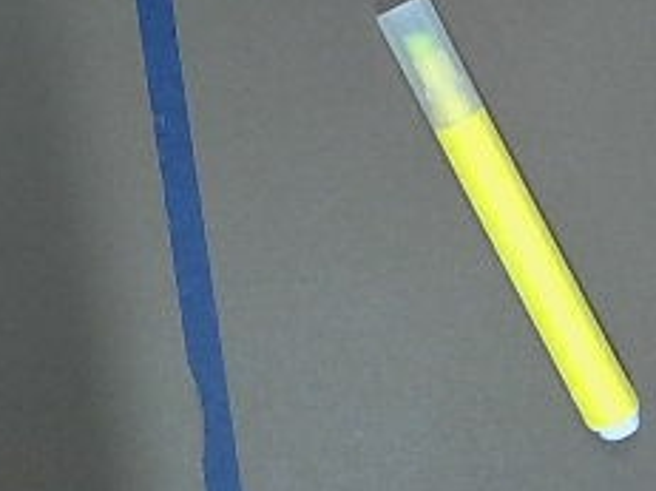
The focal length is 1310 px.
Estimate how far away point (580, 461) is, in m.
0.373
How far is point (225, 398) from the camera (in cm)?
37.2
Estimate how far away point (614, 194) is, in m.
0.369
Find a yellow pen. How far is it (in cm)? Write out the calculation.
Position in the image: (478, 157)
Opposite edges: (401, 7), (624, 434)
Size in the image = √((624 − 401)² + (434 − 7)²) = 482 px
Real size ≈ 13.4 cm
Depth = focal length × real size / size in the image = 1310 × 13.4 / 482 = 36.4 cm
